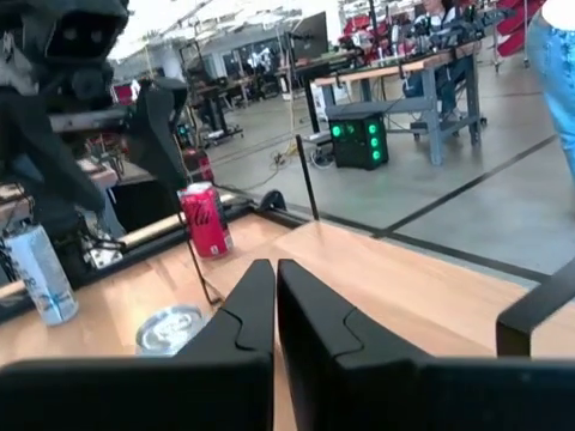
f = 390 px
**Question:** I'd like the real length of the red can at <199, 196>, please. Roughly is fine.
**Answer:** 13 cm

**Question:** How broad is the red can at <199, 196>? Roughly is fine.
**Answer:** 6 cm

